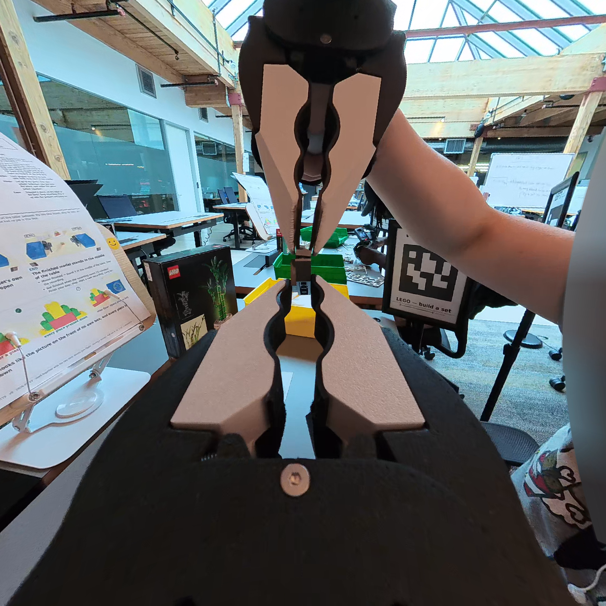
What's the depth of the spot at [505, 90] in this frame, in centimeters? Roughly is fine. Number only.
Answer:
465
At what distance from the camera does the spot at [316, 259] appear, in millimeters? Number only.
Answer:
1170
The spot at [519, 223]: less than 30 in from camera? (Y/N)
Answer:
Y
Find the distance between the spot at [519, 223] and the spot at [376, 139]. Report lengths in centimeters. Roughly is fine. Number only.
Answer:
29
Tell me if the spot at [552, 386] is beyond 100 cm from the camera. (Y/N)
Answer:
Y
